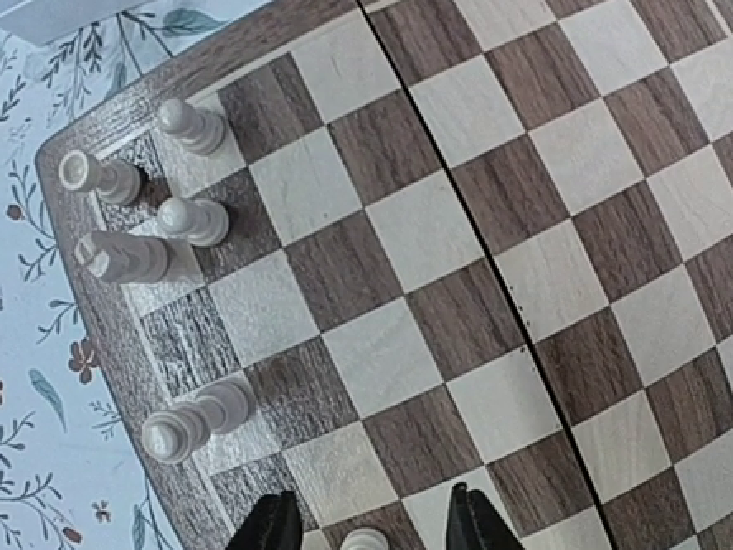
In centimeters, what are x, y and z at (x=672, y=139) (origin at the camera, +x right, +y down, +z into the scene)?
(10.3, -4.4, 16.6)

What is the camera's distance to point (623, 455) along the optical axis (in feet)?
0.546

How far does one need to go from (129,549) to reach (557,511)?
18.0 cm

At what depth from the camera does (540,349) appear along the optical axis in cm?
17.1

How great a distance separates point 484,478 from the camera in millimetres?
173

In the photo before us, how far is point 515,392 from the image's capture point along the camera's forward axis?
17.2 cm

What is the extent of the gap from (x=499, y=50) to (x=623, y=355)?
0.108m

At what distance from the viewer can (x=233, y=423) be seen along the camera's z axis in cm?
17.7

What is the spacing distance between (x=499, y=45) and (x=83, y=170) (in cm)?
14.3

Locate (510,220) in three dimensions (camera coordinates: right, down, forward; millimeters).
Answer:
(45, -17, 172)

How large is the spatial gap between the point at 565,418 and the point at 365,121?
116 millimetres

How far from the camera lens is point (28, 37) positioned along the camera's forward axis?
0.702 feet

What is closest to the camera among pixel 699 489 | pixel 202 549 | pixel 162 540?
pixel 699 489

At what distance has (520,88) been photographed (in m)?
0.172

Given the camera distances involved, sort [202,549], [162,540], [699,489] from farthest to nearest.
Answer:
[162,540]
[202,549]
[699,489]

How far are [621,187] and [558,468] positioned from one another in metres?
0.093

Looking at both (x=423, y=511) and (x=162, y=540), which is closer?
(x=423, y=511)

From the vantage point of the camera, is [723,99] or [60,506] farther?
[60,506]

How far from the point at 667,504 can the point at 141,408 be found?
18.8 centimetres

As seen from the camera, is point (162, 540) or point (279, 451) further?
point (162, 540)

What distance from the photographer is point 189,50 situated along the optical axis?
0.188m

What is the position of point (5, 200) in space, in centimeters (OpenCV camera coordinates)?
(-17.1, -3.2, 22.7)

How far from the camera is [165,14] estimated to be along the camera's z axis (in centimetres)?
21.7
